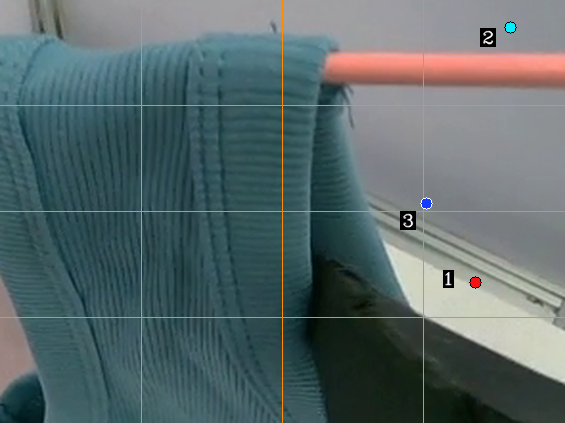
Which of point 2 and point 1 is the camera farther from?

Point 1.

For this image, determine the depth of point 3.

Approx. 780 mm.

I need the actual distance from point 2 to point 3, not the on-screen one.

Approx. 221 mm.

